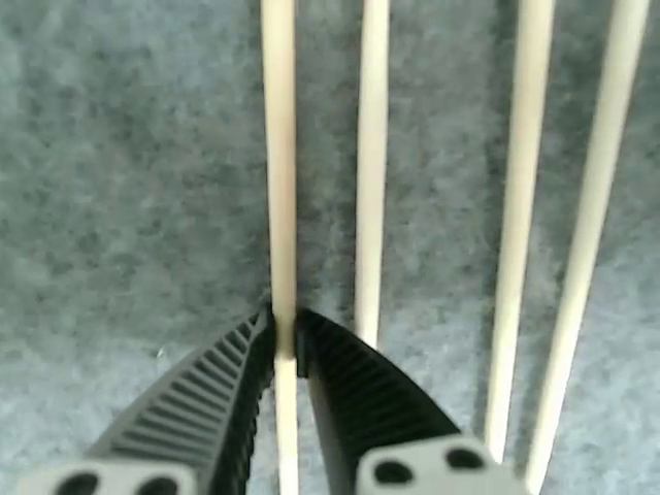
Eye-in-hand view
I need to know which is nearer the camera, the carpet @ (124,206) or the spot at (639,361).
the carpet @ (124,206)

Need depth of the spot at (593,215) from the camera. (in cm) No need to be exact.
13 cm

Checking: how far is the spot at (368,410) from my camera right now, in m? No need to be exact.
0.09 m

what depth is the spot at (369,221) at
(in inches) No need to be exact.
5 in

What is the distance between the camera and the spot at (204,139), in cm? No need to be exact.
12 cm

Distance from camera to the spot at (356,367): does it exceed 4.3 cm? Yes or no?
yes

